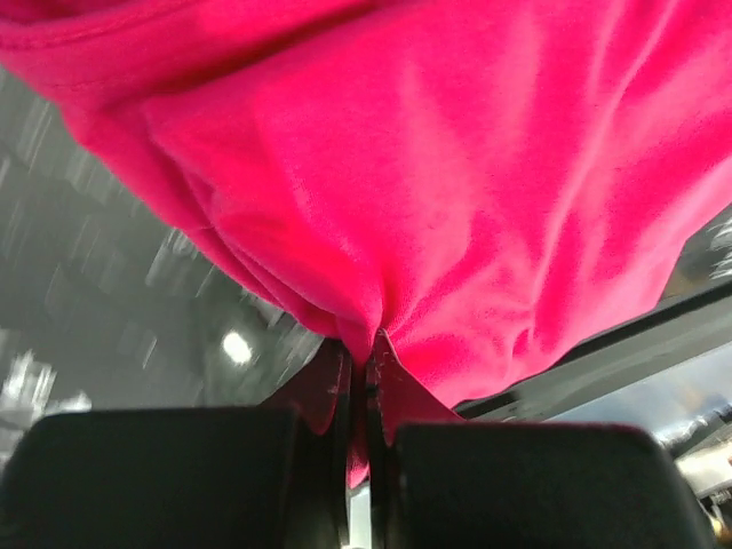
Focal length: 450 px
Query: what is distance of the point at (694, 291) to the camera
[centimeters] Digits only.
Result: 33.4
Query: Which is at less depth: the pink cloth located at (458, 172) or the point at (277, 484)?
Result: point at (277, 484)
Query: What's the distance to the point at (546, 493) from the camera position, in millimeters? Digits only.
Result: 30
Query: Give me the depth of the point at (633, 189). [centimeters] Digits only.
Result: 16.1
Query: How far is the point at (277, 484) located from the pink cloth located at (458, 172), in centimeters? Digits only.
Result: 11.1
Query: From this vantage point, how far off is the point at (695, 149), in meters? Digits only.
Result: 0.156
